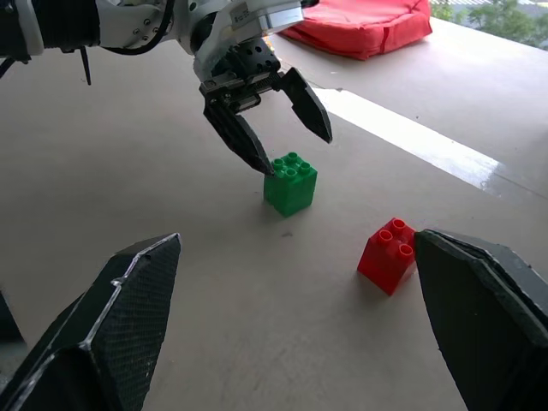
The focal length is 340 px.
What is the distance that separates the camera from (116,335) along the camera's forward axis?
0.06 m

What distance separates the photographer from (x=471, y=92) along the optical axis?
1.423 feet

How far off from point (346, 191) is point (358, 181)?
1.8cm

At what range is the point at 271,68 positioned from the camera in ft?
0.89

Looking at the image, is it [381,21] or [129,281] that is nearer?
[129,281]

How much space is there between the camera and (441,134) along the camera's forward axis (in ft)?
1.19

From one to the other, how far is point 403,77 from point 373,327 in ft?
1.22

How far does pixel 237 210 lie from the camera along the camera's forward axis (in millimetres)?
279

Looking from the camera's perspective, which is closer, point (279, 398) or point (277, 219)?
point (279, 398)

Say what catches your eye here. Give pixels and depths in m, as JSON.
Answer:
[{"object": "red cube", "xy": [390, 255], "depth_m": 0.214}]

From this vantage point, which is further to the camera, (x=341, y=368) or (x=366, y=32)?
(x=366, y=32)

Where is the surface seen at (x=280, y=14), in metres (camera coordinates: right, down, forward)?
(0.008, -0.127, 0.221)

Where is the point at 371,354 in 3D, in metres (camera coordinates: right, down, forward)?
(0.061, 0.089, 0.200)

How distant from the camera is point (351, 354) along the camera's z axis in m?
0.20

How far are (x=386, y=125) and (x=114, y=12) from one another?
0.28 meters

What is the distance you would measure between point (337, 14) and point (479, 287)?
57.2 cm

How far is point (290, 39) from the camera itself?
53.5cm

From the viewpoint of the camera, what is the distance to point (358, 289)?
0.23 metres
